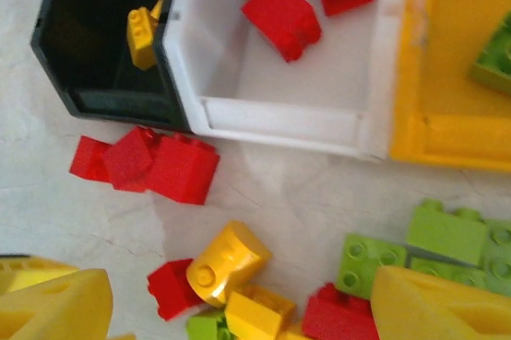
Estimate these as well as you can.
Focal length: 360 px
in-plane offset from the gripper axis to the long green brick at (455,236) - Right 0.101 metres / down 0.037 metres.
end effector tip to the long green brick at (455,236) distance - 0.126 metres.
